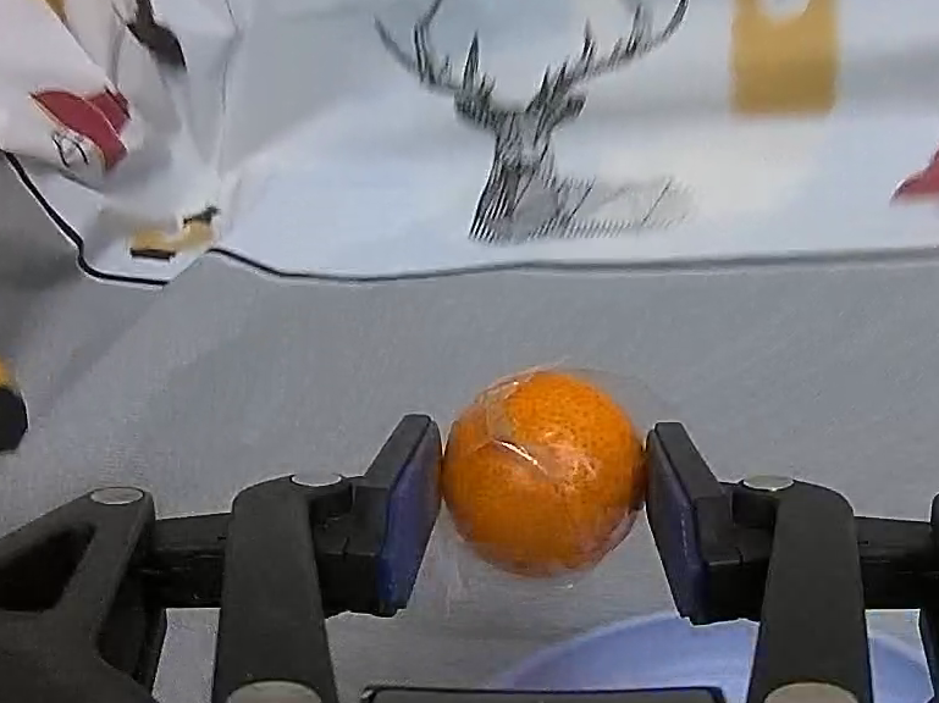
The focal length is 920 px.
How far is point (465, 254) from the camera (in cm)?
49.2
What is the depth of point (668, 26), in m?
0.523
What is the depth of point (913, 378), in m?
0.371
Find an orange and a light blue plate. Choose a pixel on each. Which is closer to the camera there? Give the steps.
Orange: pixel (542, 457), depth ~ 13.3 cm
Light blue plate: pixel (658, 649), depth ~ 27.5 cm
Comparison: 13.3 < 27.5
Closer: orange
